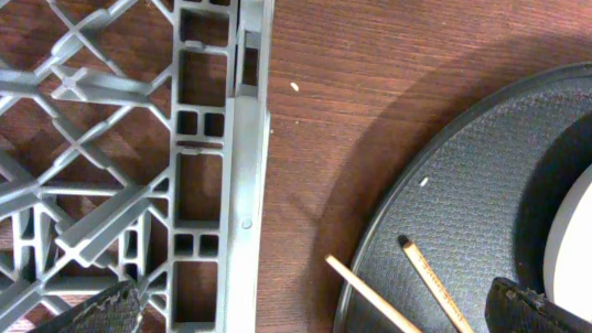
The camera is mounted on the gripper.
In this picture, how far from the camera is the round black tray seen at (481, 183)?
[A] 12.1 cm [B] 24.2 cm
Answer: [B]
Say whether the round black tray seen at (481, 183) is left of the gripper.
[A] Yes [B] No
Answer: [B]
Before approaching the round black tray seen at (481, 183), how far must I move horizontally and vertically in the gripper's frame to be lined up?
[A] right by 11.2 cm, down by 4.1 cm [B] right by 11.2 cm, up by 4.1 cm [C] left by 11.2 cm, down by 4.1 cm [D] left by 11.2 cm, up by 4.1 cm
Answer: [A]
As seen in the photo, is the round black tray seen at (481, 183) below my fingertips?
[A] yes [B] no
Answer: [B]
